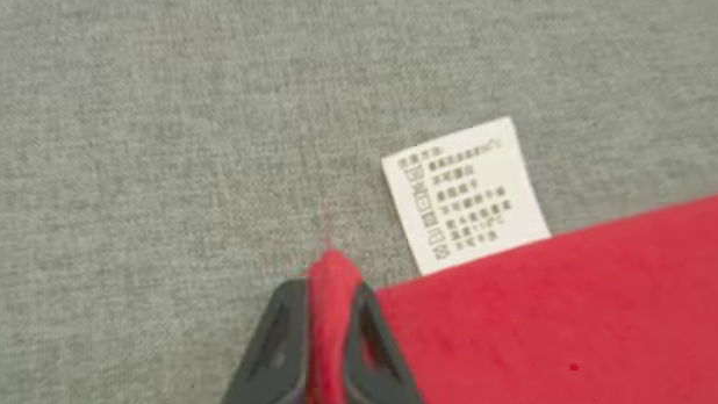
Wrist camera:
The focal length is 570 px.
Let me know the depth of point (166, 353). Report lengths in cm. The camera is 9.0 centimetres from point (166, 353).
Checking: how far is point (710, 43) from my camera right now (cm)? Close to 14.3 centimetres.
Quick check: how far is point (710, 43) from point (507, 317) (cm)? I get 9.1 centimetres.
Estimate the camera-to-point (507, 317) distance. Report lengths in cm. Roughly 9.8 centimetres from the viewpoint.
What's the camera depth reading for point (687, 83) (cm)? Close to 13.5 centimetres.
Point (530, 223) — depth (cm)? Point (530, 223) sits about 11.0 centimetres away.
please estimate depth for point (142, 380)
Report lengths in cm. Its depth is about 8.7 centimetres.
